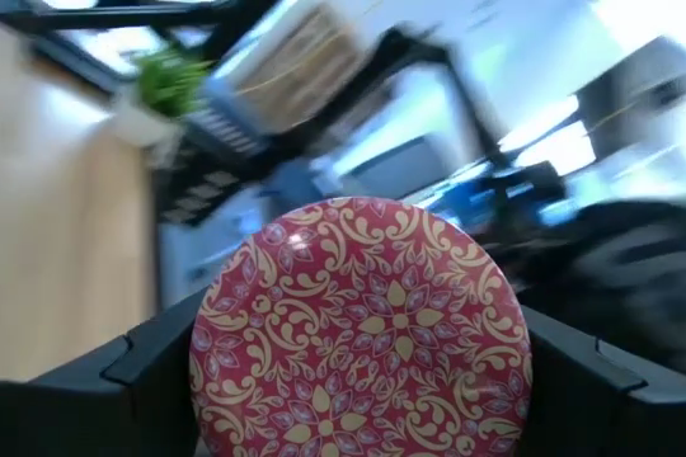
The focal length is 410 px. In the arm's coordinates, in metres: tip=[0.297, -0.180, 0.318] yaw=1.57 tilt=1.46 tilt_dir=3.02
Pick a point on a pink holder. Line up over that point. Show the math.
Pink holder: pixel (360, 337)
Where the gripper would land: below the picture
Gap right in the picture ≈ -0.012 m
Gap up in the picture ≈ -0.030 m (measured in the arm's xy plane; from this camera angle, the point appears above the landing spot)
Picture right, in the arm's axes = (cos(yaw), sin(yaw)) = (cos(1.57), sin(1.57)) = (0.001, 1.000)
Picture up, in the arm's axes = (-sin(yaw), cos(yaw)) = (-1.000, 0.001)
Move = gap right × picture right + gap up × picture up = -0.012 × (0.001, 1.000) + (-0.030) × (-1.000, 0.001) = (0.030, -0.012) m
New position = tip + move = (0.297, -0.180) + (0.030, -0.012) = (0.327, -0.192) m
Distance to move = √(0.030² + (-0.012)²) = 0.032 m
Lined up before the move (within 0.02 m)? 0.032 ≥ 0.02, so no
